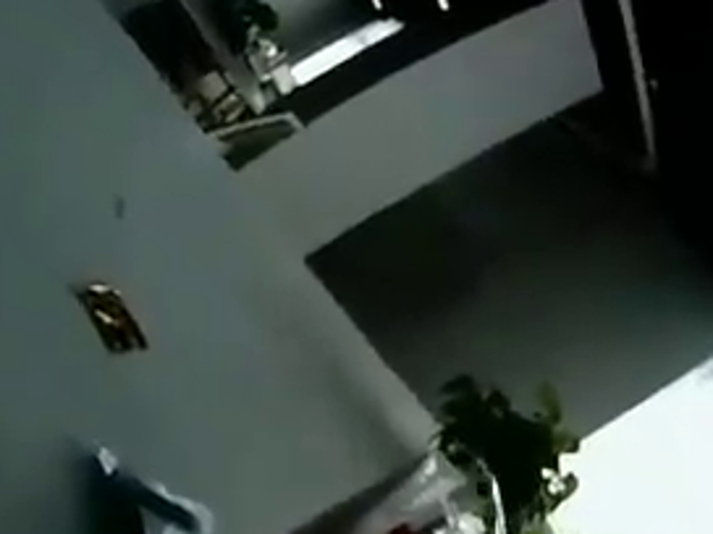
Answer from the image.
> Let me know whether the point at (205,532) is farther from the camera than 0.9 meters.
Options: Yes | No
No
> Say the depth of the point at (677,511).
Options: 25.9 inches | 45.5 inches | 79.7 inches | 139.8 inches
79.7 inches
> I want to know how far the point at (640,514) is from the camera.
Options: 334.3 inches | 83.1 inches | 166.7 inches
83.1 inches
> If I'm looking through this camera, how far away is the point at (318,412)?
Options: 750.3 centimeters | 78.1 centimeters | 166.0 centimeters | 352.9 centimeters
78.1 centimeters
